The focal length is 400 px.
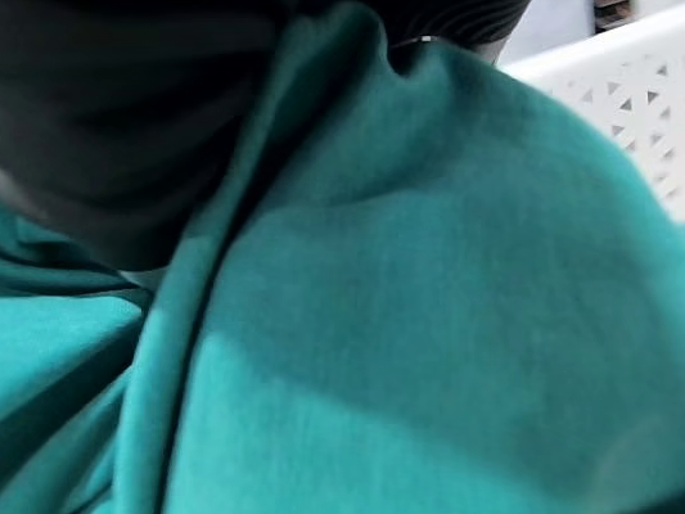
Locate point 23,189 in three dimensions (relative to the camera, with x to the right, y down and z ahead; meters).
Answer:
(-0.053, -0.011, 0.066)

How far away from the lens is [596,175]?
0.224ft

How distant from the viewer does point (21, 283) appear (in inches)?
3.12

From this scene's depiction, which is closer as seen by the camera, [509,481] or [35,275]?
[509,481]

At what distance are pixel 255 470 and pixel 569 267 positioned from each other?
59mm

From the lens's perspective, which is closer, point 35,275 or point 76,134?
point 76,134

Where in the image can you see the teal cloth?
[435, 318]

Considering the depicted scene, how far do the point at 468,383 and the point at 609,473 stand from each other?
0.022m

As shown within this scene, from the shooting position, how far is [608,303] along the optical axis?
65mm

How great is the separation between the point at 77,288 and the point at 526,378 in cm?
8.3

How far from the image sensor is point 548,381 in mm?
63

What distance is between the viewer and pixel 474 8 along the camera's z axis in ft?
0.236

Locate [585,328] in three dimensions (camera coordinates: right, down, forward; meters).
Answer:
(0.039, 0.011, 0.066)

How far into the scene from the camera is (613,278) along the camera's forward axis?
2.57 inches

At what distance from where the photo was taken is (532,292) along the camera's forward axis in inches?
2.69

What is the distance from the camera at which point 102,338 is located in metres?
0.069
